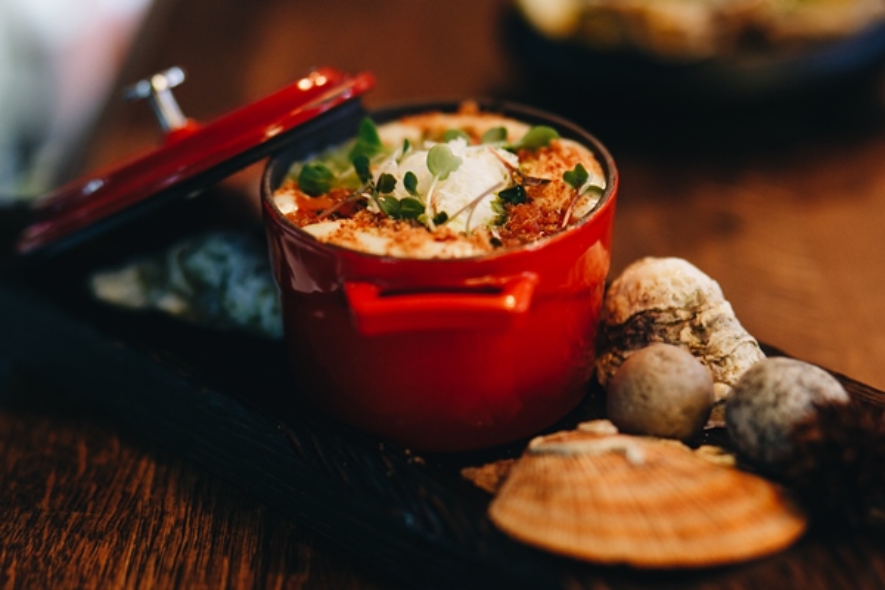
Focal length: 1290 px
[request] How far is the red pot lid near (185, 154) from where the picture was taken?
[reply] It's about 39.2 centimetres away.
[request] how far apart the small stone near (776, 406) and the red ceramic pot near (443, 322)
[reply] My estimate is 9.0 centimetres.
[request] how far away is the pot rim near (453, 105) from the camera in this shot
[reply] Depth: 43.9 centimetres.
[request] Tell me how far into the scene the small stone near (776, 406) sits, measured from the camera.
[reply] Roughly 33.8 centimetres.
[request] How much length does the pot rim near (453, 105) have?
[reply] Around 11.1 centimetres long.
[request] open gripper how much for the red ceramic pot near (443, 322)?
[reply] About 9.5 centimetres across.
